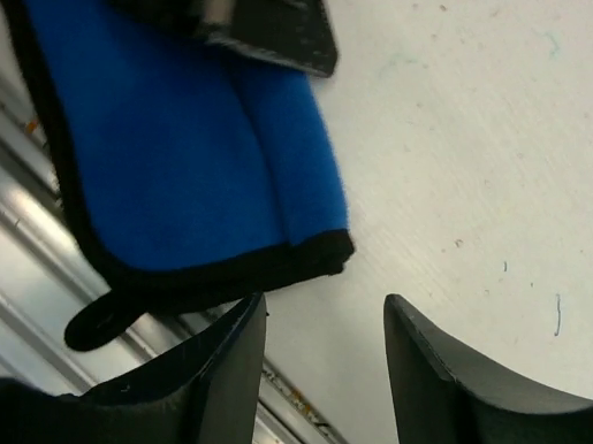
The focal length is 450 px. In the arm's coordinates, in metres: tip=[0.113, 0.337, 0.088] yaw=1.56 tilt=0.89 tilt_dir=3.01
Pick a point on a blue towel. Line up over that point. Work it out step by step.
Blue towel: pixel (202, 192)
Going straight down, the gripper lands at: (301, 287)
Error right in the picture ≈ -0.045 m
Error up in the picture ≈ 0.044 m
Picture right, in the arm's axes = (cos(yaw), sin(yaw)) = (cos(1.56), sin(1.56)) = (0.011, 1.000)
Picture up, in the arm's axes = (-sin(yaw), cos(yaw)) = (-1.000, 0.011)
Move = error right × picture right + error up × picture up = -0.045 × (0.011, 1.000) + 0.044 × (-1.000, 0.011) = (-0.044, -0.045) m
Target = tip + move = (0.113, 0.337) + (-0.044, -0.045) = (0.069, 0.292) m
Length of the move = √((-0.044)² + (-0.045)²) = 0.063 m
Lined up before the move (within 0.02 m)? 0.063 ≥ 0.02, so no
